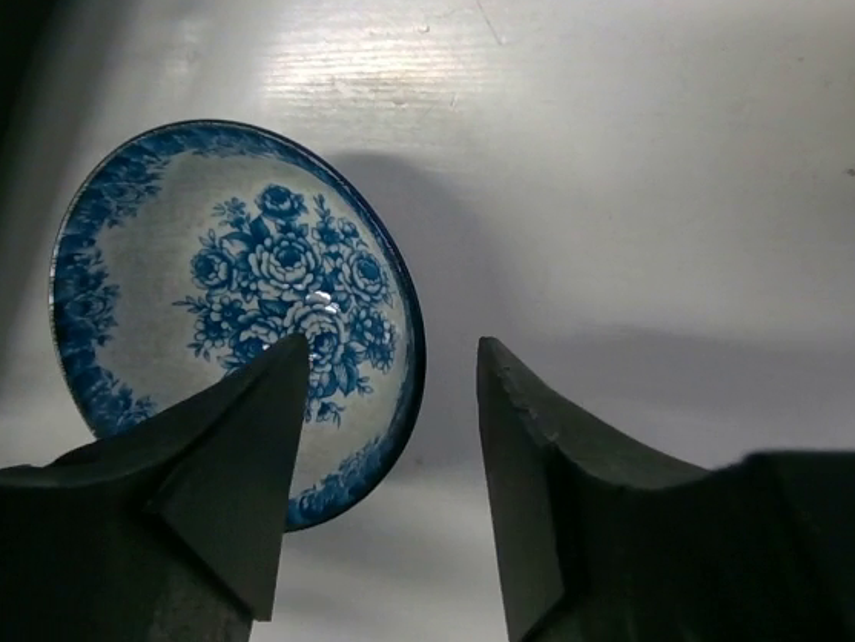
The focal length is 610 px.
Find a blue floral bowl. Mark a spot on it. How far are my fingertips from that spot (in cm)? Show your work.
Where the fingertips would meet: at (389, 350), depth ≈ 14.9 cm
Blue floral bowl: at (212, 240), depth ≈ 20.9 cm
Forward = object depth − fingertip depth = 20.9 − 14.9 = 6.0 cm
Right of the fingertips ≈ -6.4 cm
Down from the fingertips ≈ -3.1 cm
Total distance = √(forward² + right² + down²) = √(6.0² + (-6.4)² + (-3.1)²) = 9.3 cm
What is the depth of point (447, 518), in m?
0.22
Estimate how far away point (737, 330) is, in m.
0.18
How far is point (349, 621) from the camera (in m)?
0.25
